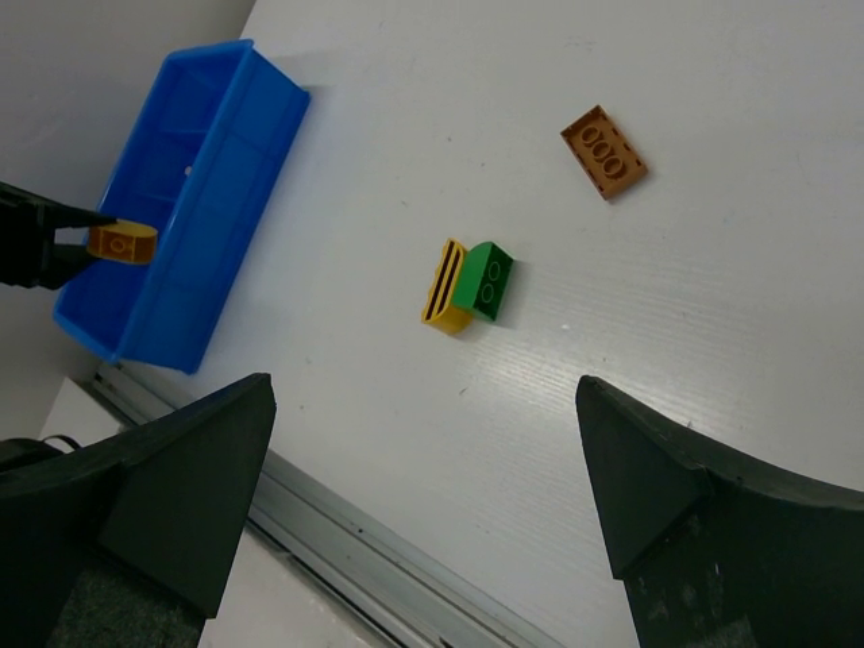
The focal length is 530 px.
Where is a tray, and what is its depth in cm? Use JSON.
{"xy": [203, 203], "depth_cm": 51.4}
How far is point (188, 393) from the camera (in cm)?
55.6
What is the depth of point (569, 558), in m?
0.296
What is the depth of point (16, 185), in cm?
63.7
